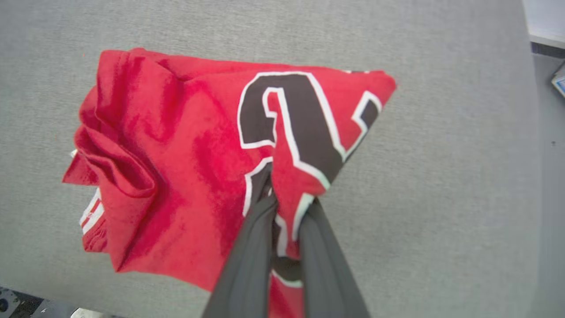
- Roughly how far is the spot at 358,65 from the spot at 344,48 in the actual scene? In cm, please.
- 2.3 cm
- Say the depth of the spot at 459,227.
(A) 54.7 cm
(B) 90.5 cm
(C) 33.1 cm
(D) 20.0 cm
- D
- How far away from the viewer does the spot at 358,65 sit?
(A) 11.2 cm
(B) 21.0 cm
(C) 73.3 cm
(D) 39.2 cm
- B
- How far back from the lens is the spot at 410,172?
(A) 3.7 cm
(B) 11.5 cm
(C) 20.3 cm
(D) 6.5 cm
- C
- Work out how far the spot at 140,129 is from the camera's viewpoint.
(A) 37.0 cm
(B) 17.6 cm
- B
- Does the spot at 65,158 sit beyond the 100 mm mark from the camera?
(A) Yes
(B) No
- A
